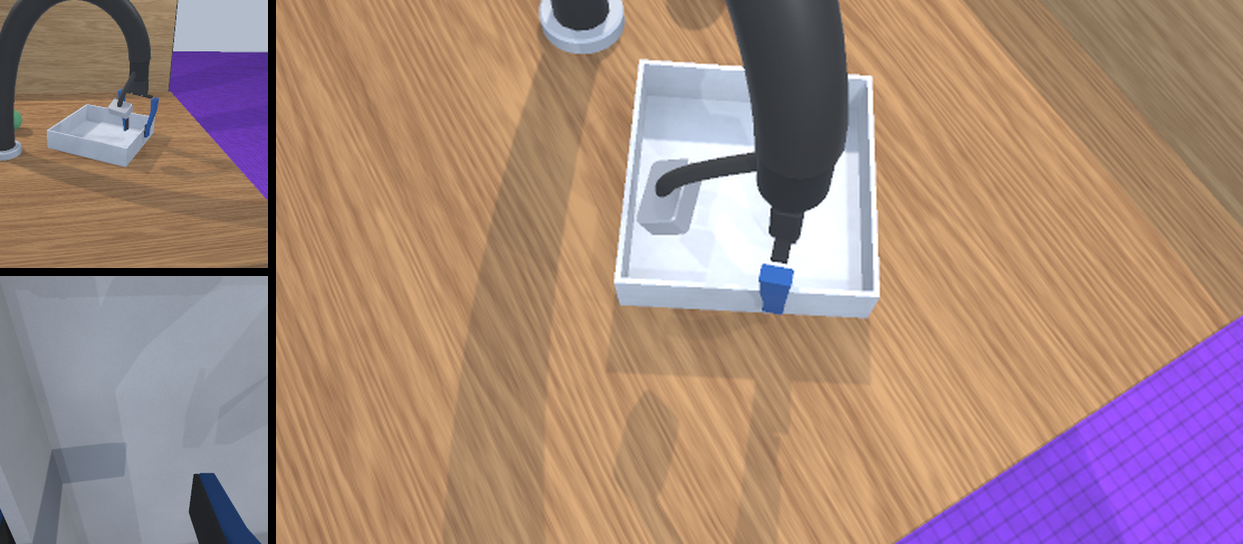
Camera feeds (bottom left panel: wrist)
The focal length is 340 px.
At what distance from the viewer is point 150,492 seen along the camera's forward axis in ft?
0.552

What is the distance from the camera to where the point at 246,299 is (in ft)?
0.416

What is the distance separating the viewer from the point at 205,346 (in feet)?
0.440

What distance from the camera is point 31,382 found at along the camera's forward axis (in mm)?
133

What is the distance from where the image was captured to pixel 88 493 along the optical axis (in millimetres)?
165

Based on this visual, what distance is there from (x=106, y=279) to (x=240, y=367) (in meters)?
0.063

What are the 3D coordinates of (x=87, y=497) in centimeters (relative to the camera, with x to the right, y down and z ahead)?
(-2.3, 4.3, 16.6)

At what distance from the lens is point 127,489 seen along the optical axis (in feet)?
0.544

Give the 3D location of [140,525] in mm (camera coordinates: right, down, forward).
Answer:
(4, 60, 179)

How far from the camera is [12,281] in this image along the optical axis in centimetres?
11.5

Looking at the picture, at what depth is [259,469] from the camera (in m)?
0.167

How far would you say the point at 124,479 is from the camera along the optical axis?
6.41 inches

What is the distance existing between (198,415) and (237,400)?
17mm

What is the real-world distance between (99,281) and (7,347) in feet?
0.128

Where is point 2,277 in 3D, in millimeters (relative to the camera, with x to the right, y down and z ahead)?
(-45, -45, 114)

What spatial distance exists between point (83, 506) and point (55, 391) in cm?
6.5
